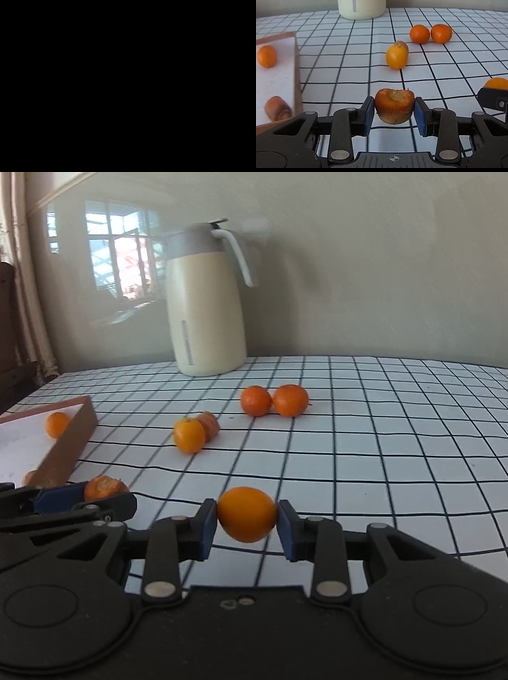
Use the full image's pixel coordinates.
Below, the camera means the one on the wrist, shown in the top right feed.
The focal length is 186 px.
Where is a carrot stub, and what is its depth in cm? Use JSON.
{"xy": [394, 106], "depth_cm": 14.1}
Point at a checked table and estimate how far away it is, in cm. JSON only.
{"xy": [481, 44], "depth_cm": 36.8}
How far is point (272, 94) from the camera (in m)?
0.220
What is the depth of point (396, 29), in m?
0.425
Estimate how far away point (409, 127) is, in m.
0.191
